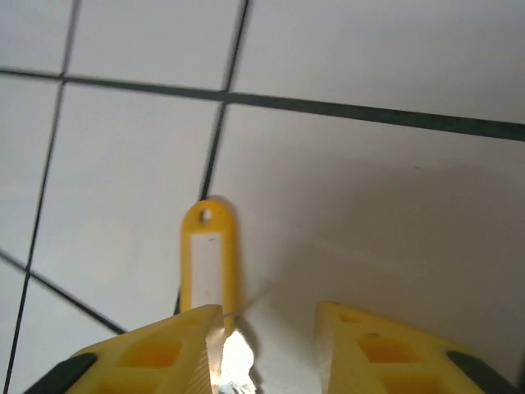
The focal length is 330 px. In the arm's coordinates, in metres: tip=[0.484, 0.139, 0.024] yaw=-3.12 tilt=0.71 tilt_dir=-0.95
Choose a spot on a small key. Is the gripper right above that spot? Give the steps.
Small key: at (234, 354)
Spot straight below the gripper: (280, 313)
Gap right in the picture ≈ -0.016 m
Gap up in the picture ≈ -0.015 m
Picture right, in the arm's axes = (cos(yaw), sin(yaw)) = (cos(-3.12), sin(-3.12)) = (-1.000, -0.022)
Picture up, in the arm's axes = (-sin(yaw), cos(yaw)) = (0.022, -1.000)
Move = gap right × picture right + gap up × picture up = -0.016 × (-1.000, -0.022) + (-0.015) × (0.022, -1.000) = (0.016, 0.015) m
Target = tip + move = (0.484, 0.139) + (0.016, 0.015) = (0.500, 0.154) m
Distance to move = √(0.016² + 0.015²) = 0.022 m
Lined up (within 0.02 m)? 0.022 ≥ 0.02, so no
